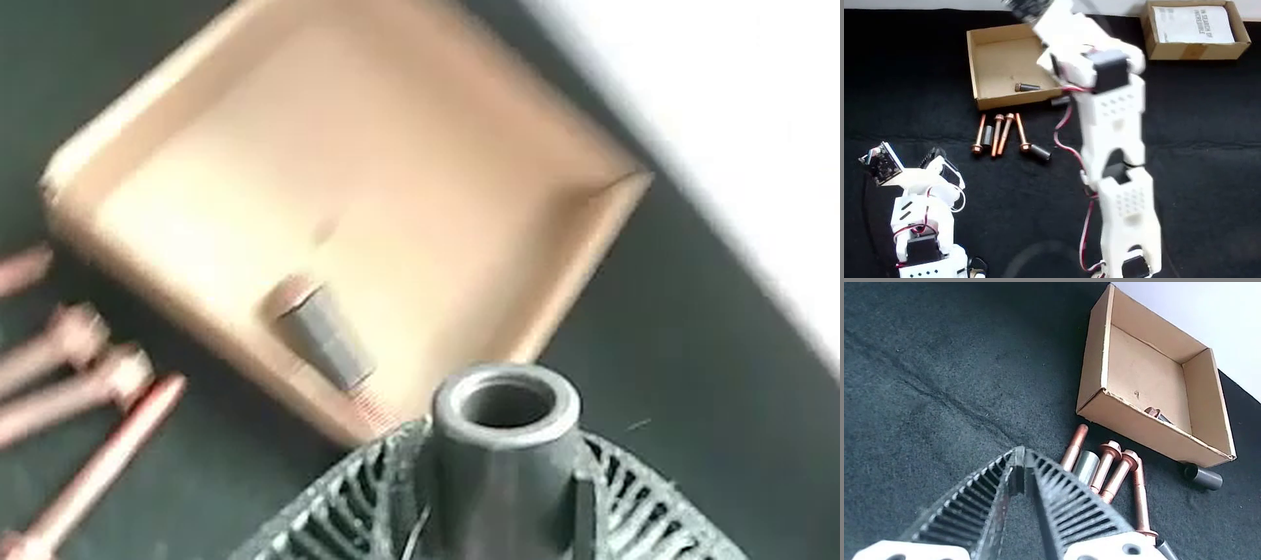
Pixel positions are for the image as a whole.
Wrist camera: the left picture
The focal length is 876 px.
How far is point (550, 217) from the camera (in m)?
0.392
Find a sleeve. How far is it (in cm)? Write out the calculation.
Pixel: (507, 535)
Endpoints: (434, 504), (576, 504)
Size in pixels = 576 − 434 = 142 px
True size ≈ 2.0 cm
Distance = focal length × true size / size in pixels = 876 × 2.0 / 142 = 12.3 cm
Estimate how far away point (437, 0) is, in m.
0.395
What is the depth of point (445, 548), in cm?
12.9
